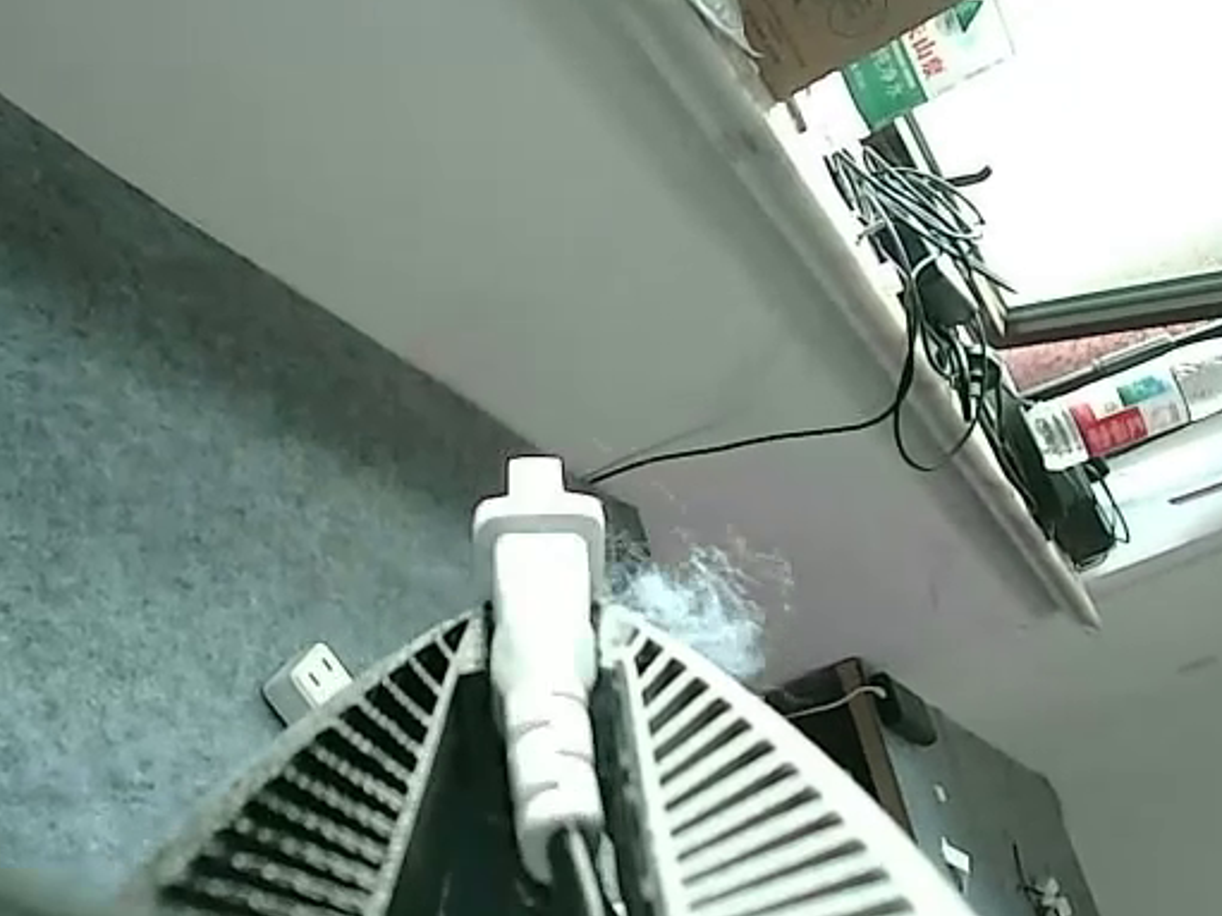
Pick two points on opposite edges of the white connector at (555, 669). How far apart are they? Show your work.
True size ≈ 1.2 cm
Edge pixels: (491, 669), (594, 669)
Size in the image = 594 - 491 = 103 px
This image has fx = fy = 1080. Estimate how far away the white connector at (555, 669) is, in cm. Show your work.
Distance = focal length · true size / size in the image = 1080 · 1.2 / 103 = 12.6 cm
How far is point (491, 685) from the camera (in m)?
0.126
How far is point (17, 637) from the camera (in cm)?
36.9
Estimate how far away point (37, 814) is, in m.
0.348
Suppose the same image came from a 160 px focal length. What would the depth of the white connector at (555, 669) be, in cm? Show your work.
Distance = focal length · true size / size in the image = 160 · 1.2 / 103 = 1.9 cm
